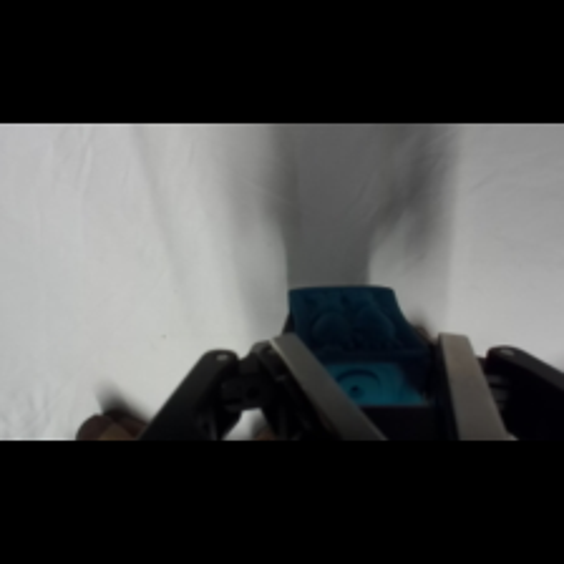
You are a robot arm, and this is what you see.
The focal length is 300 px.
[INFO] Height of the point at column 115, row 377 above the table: 0 mm
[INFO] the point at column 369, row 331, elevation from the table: 97 mm
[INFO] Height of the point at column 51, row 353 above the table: 0 mm
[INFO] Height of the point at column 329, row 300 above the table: 77 mm
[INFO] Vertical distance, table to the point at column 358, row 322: 92 mm
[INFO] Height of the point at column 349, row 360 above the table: 112 mm
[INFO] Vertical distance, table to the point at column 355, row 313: 87 mm
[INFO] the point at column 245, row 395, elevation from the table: 129 mm
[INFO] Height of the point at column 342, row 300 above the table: 77 mm
